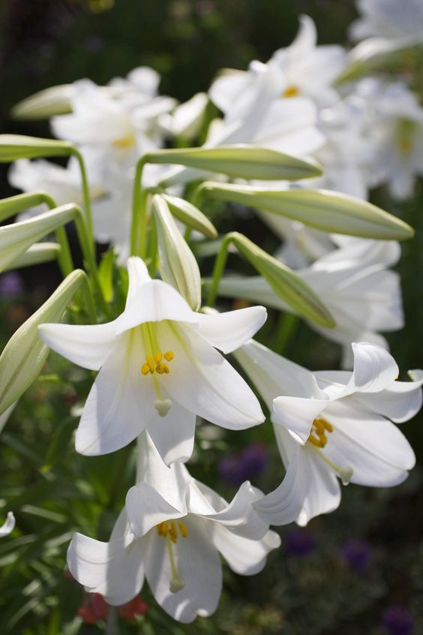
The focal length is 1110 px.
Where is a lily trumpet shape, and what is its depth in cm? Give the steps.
Position in the image: (158, 369)
Endpoints: (50, 347), (232, 369)
Apparent size = √((232 − 50)² + (369 − 347)²) = 183 px
Real size ≈ 9.4 cm
Depth = focal length × real size / apparent size = 1110 × 9.4 / 183 = 57.0 cm
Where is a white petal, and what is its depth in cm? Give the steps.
Position in the image: (117, 401)
Endpoints: (97, 453), (139, 333)
Apparent size = √((139 − 97)² + (453 − 333)²) = 127 px
Real size ≈ 6.5 cm
Depth = focal length × real size / apparent size = 1110 × 6.5 / 127 = 56.8 cm
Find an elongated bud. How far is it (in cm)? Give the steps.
Position in the image: (317, 210)
Endpoints: (202, 186), (413, 231)
Apparent size = √((413 − 202)² + (231 − 186)²) = 216 px
Real size ≈ 12.7 cm
Depth = focal length × real size / apparent size = 1110 × 12.7 / 216 = 65.3 cm
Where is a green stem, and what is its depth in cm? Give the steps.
Position in the image: (138, 212)
Endpoints: (136, 255), (141, 157)
Apparent size = √((141 − 136)² + (255 − 157)²) = 98 px
Real size ≈ 5.8 cm
Depth = focal length × real size / apparent size = 1110 × 5.8 / 98 = 65.7 cm
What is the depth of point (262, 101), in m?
0.735
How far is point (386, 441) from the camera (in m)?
0.641
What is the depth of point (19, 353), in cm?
55.9
